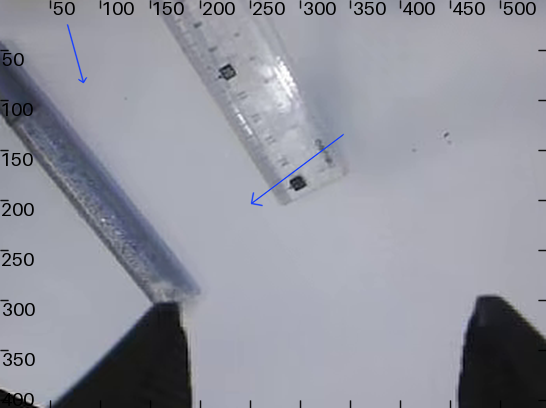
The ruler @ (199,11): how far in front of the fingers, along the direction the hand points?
Roughly 0.180 m.
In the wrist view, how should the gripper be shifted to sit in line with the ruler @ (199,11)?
That's 0.041 m left and 0.007 m up.
